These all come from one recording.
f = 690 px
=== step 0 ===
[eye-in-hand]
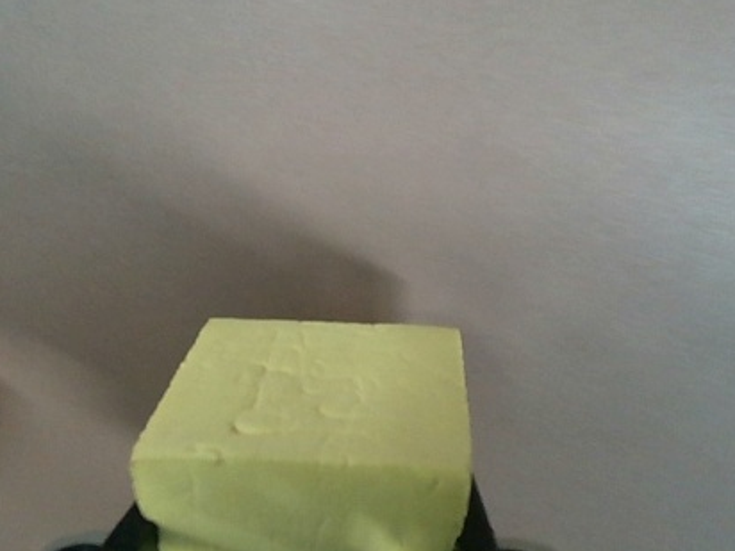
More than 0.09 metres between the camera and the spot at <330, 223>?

Yes

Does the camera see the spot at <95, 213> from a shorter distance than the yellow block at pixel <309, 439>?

No

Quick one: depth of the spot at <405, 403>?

0.141 metres

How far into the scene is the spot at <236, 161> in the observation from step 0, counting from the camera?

0.190 metres

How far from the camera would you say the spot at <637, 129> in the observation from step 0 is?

0.183 metres

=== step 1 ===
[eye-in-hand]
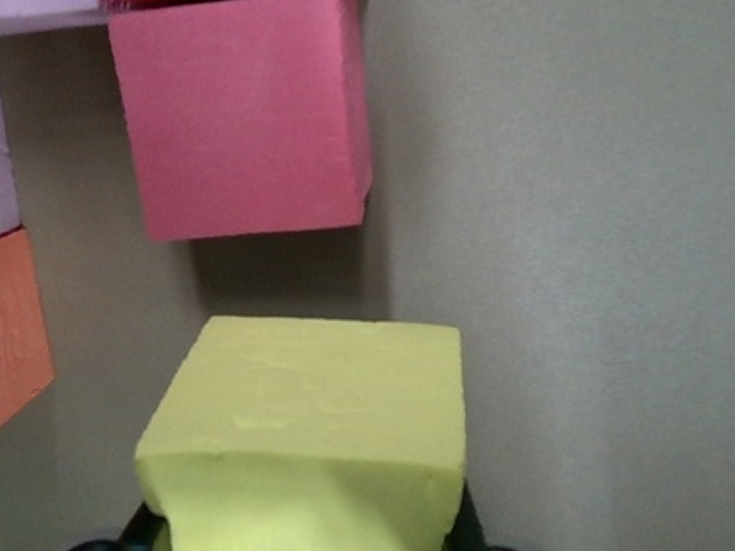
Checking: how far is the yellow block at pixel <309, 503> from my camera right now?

0.129 metres

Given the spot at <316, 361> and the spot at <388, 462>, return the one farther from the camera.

The spot at <316, 361>

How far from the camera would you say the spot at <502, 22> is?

0.218 metres

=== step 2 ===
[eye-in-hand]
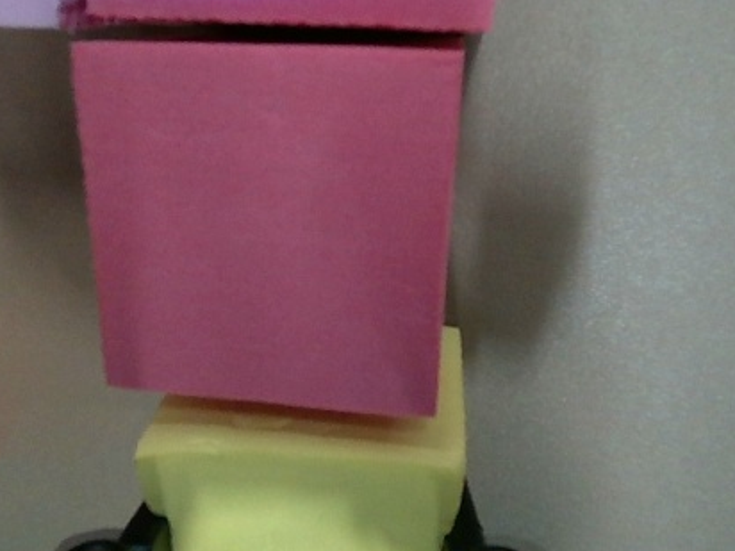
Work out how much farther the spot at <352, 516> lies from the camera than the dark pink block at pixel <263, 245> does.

0.020 metres

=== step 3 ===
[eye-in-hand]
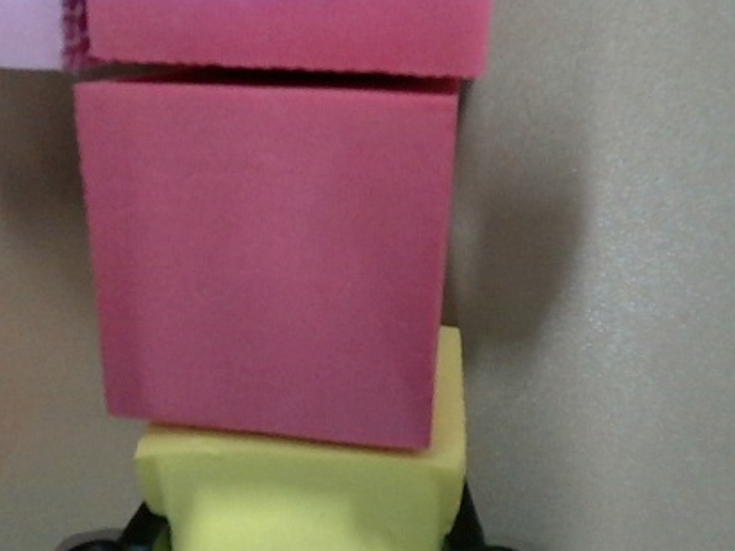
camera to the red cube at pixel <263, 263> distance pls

0.110 metres

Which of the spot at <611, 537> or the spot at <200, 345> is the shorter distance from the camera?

The spot at <200, 345>

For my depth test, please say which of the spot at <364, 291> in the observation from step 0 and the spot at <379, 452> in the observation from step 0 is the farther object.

The spot at <364, 291> in the observation from step 0

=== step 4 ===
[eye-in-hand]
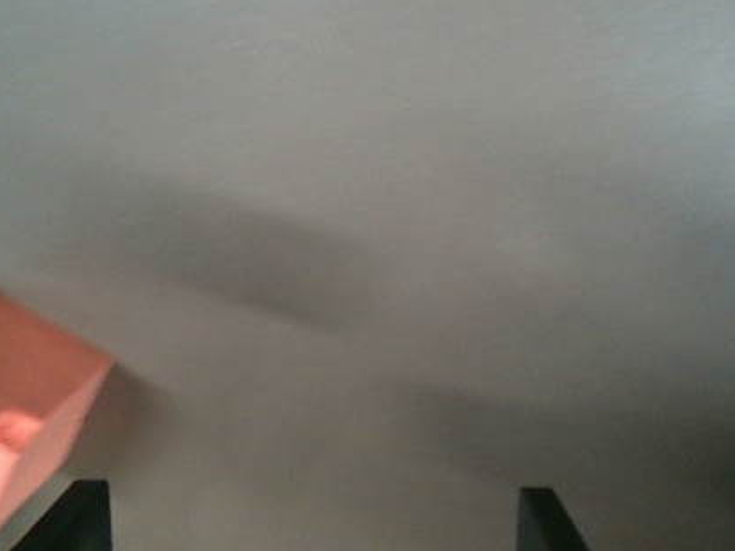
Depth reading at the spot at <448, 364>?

0.264 metres

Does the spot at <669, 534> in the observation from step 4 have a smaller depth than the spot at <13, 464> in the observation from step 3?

No

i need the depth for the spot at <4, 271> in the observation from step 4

0.267 metres

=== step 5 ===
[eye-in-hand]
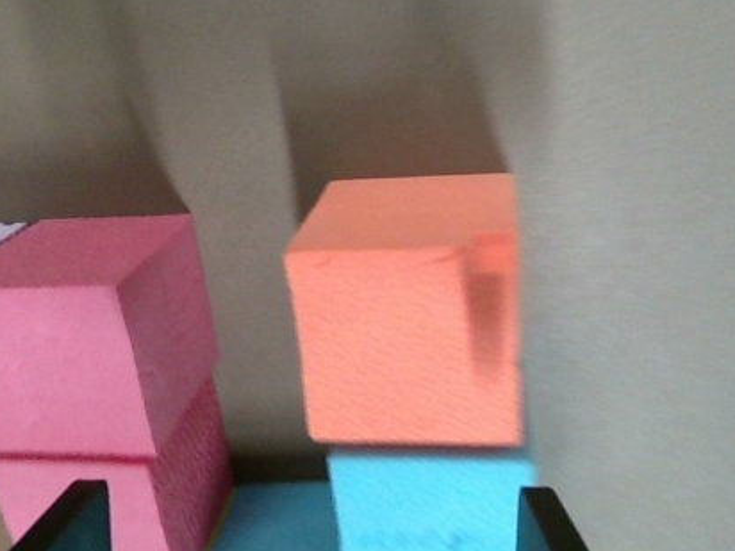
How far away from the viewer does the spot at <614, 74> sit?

0.202 metres

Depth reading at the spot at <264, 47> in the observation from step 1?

0.168 metres

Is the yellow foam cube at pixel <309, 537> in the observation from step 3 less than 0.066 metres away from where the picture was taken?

No

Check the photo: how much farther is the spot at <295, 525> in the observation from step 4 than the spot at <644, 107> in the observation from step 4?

0.066 metres

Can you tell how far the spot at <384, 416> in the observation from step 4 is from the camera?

0.273 metres

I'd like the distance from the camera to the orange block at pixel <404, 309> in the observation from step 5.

0.172 metres

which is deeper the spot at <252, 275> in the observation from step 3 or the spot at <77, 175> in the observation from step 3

The spot at <77, 175> in the observation from step 3

